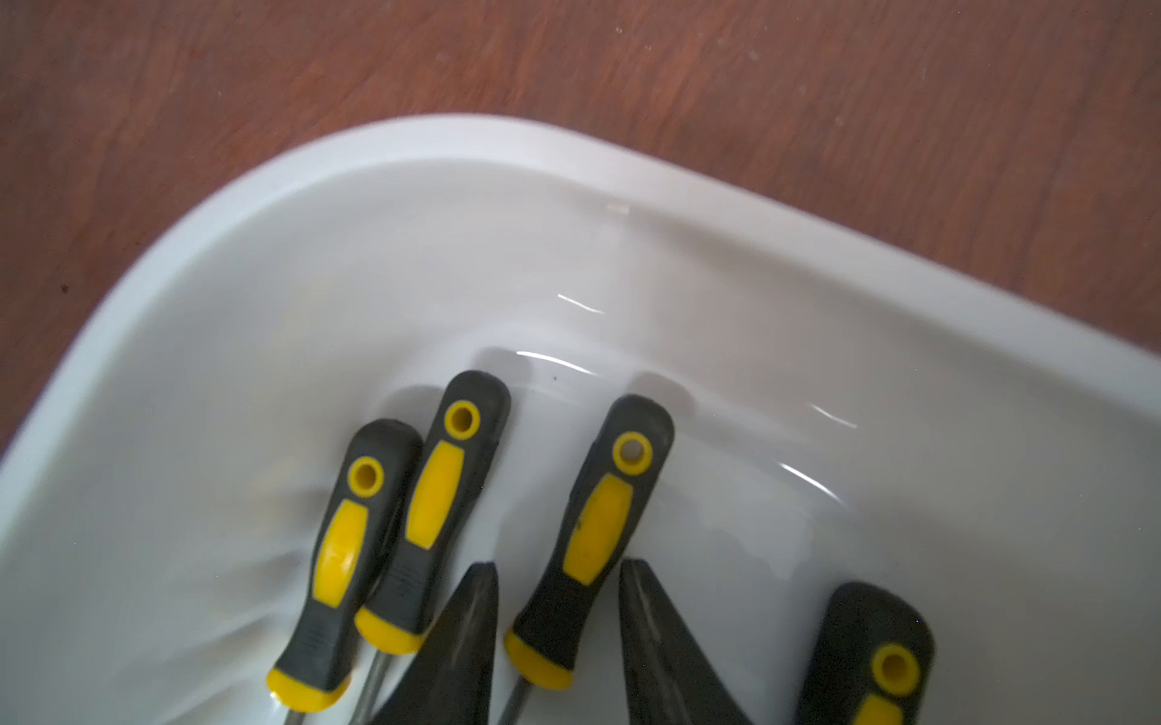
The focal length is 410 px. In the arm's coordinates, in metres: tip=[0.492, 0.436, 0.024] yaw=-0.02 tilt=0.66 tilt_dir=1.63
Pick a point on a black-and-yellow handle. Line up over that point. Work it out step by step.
Black-and-yellow handle: pixel (308, 681)
Where the gripper would land: (570, 591)
Gap right in the image ~ -0.056 m
Gap up in the image ~ -0.016 m
Image right, in the arm's axes = (cos(yaw), sin(yaw)) = (cos(-0.02), sin(-0.02)) = (1.000, -0.020)
Image up, in the arm's axes = (-sin(yaw), cos(yaw)) = (0.020, 1.000)
Move = gap right * image right + gap up * image up = -0.056 * (1.000, -0.020) + (-0.016) * (0.020, 1.000) = (-0.056, -0.015) m
Target = tip + move = (0.492, 0.436) + (-0.056, -0.015) = (0.436, 0.421) m
Distance to move = sqrt((-0.056)**2 + (-0.015)**2) = 0.058 m
Lined up before the move (within 0.02 m)? 0.058 >= 0.02, so no
